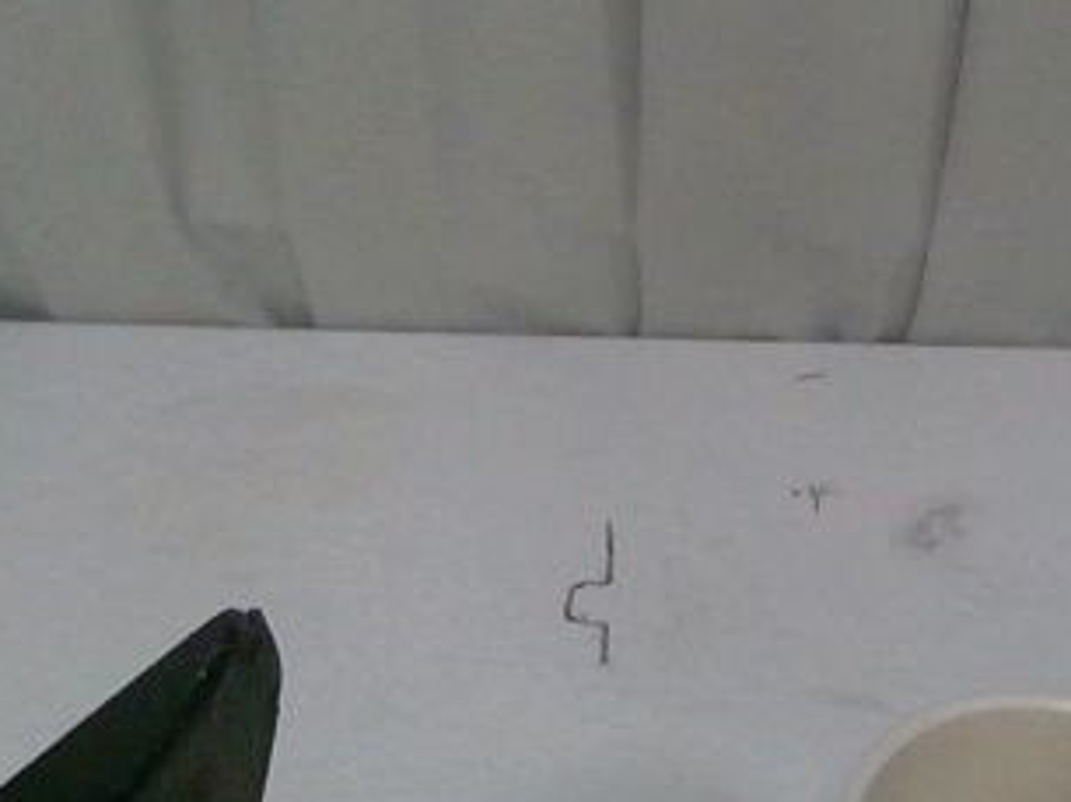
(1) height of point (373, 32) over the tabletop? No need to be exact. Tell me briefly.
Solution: Measured up from the tabletop, point (373, 32) is at 6in.
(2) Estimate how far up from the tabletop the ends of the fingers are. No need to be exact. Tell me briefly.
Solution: The fingertips are 10in off the tabletop.
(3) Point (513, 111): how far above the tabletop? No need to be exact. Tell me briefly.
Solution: Point (513, 111) is 5in above the tabletop.
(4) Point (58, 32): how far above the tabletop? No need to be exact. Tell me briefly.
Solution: Measured up from the tabletop, point (58, 32) is at 6in.
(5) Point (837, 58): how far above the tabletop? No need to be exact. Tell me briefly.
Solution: Relative to the tabletop, the height of point (837, 58) is 6in.
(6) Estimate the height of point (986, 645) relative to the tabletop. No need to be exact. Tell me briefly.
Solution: Relative to the tabletop, the height of point (986, 645) is 0in.
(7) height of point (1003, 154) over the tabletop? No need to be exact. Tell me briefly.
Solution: Point (1003, 154) is 4in above the tabletop.
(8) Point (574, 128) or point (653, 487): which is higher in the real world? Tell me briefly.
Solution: Of point (574, 128) and point (653, 487), point (574, 128) is higher.
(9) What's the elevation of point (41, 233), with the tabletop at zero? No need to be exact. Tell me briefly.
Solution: Point (41, 233) is 2in above the tabletop.
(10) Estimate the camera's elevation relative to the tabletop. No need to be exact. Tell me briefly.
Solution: The lens's height over the tabletop is 13in.
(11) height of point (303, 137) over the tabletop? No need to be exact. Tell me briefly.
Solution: Point (303, 137) is 4in above the tabletop.
